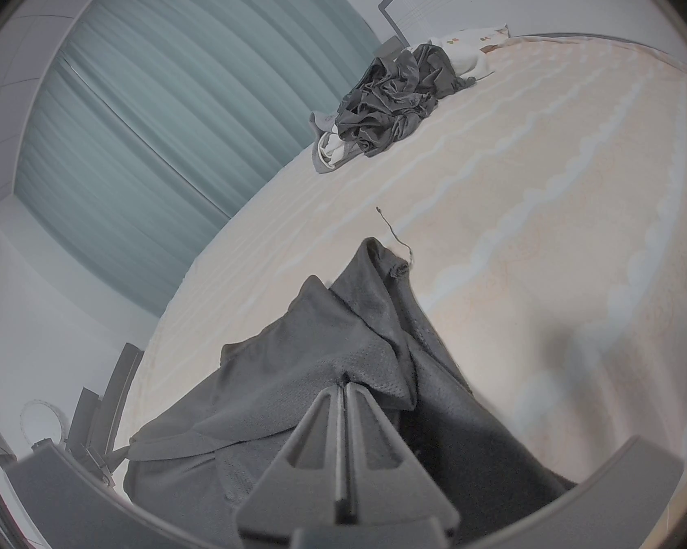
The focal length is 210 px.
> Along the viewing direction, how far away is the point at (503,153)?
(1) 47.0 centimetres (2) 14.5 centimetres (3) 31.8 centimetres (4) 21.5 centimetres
2
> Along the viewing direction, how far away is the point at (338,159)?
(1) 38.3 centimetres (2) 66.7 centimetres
1
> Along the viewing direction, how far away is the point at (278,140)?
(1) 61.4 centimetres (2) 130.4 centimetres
2
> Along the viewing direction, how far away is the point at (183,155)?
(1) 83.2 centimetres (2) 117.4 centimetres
2
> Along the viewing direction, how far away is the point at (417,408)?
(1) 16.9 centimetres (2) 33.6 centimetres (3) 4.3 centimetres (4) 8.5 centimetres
4
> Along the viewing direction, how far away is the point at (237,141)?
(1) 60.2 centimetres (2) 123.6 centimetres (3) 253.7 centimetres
2
